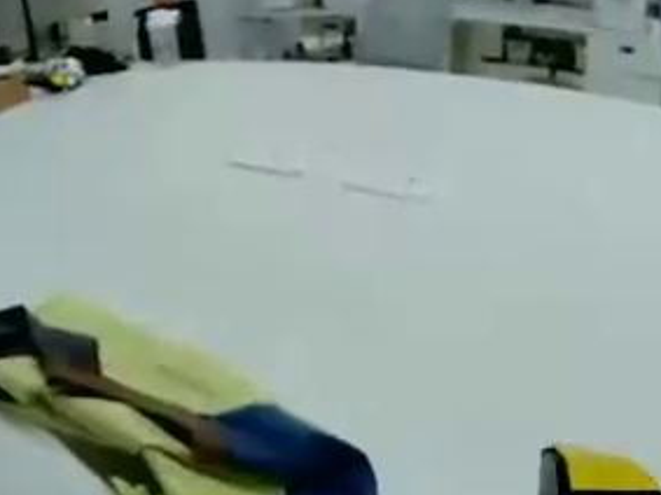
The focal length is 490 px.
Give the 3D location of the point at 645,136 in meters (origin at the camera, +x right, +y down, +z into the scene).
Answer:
(0.536, -0.170, 0.694)

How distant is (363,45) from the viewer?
1.984 meters

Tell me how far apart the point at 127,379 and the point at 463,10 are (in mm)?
2574

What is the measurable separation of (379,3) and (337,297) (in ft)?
6.142

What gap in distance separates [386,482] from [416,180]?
0.393 m

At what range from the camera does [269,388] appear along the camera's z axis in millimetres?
320

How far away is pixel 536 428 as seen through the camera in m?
0.279

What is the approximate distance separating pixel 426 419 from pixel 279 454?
106 millimetres

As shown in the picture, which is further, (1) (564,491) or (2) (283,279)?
(2) (283,279)

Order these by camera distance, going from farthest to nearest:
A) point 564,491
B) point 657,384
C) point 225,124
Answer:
point 225,124 → point 657,384 → point 564,491

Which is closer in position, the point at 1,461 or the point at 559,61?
the point at 1,461

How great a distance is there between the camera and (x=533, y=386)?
30.8 cm

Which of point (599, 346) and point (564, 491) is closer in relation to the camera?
point (564, 491)

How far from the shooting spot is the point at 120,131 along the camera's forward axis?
838 mm

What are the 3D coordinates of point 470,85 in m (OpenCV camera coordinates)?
(0.304, -0.333, 0.979)

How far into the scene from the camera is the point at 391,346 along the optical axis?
1.153ft

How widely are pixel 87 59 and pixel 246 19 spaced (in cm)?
169.4

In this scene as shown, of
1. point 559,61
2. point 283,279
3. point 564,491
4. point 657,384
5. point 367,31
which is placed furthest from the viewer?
point 559,61

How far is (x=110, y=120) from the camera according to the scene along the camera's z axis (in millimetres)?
917

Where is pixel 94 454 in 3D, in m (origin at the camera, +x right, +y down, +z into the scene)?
(-0.143, 0.134, 0.268)

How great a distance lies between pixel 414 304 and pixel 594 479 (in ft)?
1.016

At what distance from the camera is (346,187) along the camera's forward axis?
1.891 feet

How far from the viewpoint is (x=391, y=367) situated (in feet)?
1.096
